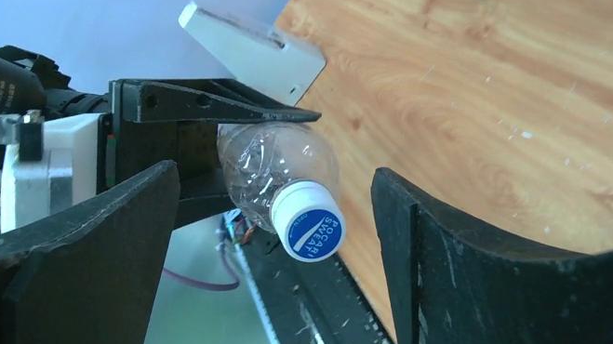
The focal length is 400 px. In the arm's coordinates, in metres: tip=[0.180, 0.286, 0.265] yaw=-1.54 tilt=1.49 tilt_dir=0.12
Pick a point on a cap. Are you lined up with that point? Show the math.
Cap: at (309, 222)
Where the gripper would land, going straight down: (538, 273)
Error right in the picture: about -0.014 m
Error up in the picture: about -0.010 m (as if seen from straight overhead; perspective puts the point's pixel above the landing spot)
Picture right, in the arm's axes = (cos(yaw), sin(yaw)) = (cos(-1.54), sin(-1.54)) = (0.031, -1.000)
Picture up, in the arm's axes = (-sin(yaw), cos(yaw)) = (1.000, 0.031)
Move = error right * picture right + error up * picture up = -0.014 * (0.031, -1.000) + (-0.010) * (1.000, 0.031) = (-0.010, 0.014) m
Goal = tip + move = (0.180, 0.286) + (-0.010, 0.014) = (0.170, 0.300) m
Length of the move = sqrt((-0.010)^2 + 0.014^2) = 0.017 m
Lined up (within 0.02 m)? 0.017 < 0.02, so yes
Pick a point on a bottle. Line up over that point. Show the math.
Bottle: at (278, 161)
Where the gripper would land, going straight down: (538, 273)
Error right in the picture: about -0.037 m
Error up in the picture: about 0.030 m
Picture right, in the arm's axes = (cos(yaw), sin(yaw)) = (cos(-1.54), sin(-1.54)) = (0.031, -1.000)
Picture up, in the arm's axes = (-sin(yaw), cos(yaw)) = (1.000, 0.031)
Move = error right * picture right + error up * picture up = -0.037 * (0.031, -1.000) + 0.030 * (1.000, 0.031) = (0.029, 0.038) m
Goal = tip + move = (0.180, 0.286) + (0.029, 0.038) = (0.209, 0.324) m
Length of the move = sqrt(0.029^2 + 0.038^2) = 0.048 m
Lined up before the move (within 0.02 m)? 0.048 >= 0.02, so no
